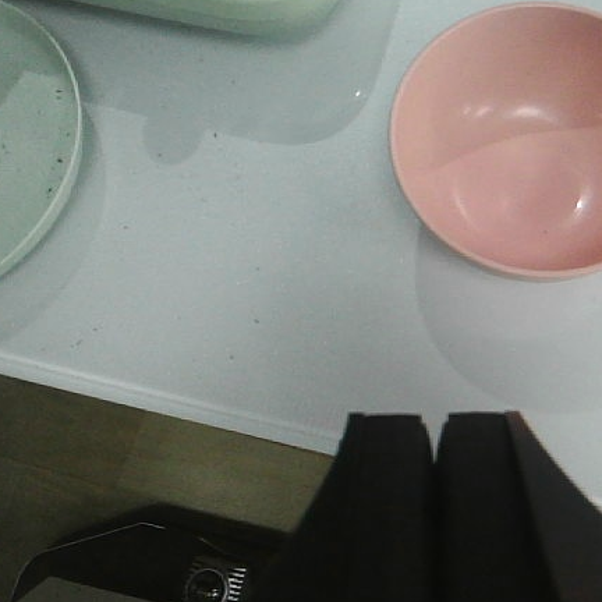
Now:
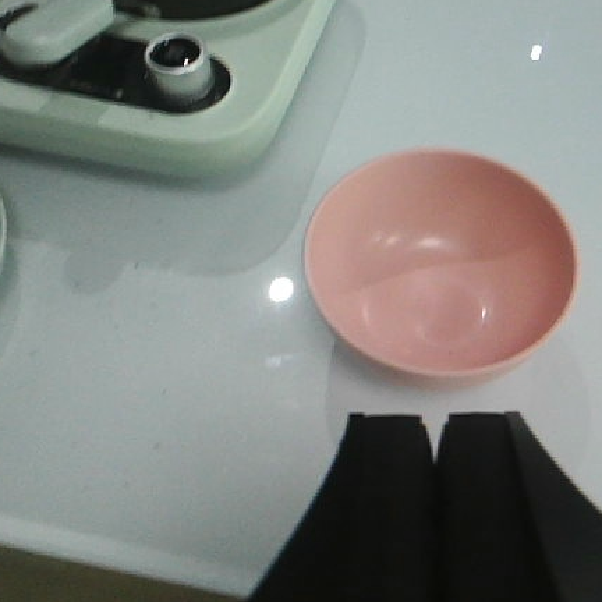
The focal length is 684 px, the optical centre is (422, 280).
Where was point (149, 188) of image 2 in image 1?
[218, 44]
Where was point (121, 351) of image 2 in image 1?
[209, 230]
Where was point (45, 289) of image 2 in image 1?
[127, 162]
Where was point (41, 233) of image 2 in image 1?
[114, 99]
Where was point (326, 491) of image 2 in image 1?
on the gripper
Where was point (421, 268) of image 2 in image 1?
[514, 139]
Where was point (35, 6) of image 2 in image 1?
out of view
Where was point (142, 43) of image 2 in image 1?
out of view
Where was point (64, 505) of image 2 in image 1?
[173, 381]
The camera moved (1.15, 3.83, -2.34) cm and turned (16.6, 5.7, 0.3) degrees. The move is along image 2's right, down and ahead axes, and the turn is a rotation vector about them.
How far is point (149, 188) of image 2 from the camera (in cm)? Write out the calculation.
Match in image 1: (218, 44)
Lens distortion: small
Corrected for the turn = (218, 44) rotated by (-16.6, -5.7, -0.3) degrees = (154, 248)
Parallax in y = 248 - 188 = 60 px
Pixels from centre = 248 - 280 = -32 px
Depth = (focal length × move down - pixels from centre × move ahead) / parallax = (684 × 3.83 - (-32) × (-2.34)) / 60 = (2619.72 - 74.88) / 60 = 2544.84 / 60 = 42.4 cm
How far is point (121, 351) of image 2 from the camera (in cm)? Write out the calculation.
Match in image 1: (209, 230)
Lens distortion: small
Corrected for the turn = (209, 230) rotated by (-16.6, -5.7, -0.3) degrees = (126, 434)
Parallax in y = 434 - 351 = 83 px
Pixels from centre = 434 - 280 = 154 px
Depth = (focal length × move down - pixels from centre × move ahead) / parallax = (684 × 3.83 - 154 × (-2.34)) / 83 = (2619.72 - (-360.36)) / 83 = 2980.08 / 83 = 35.9 cm
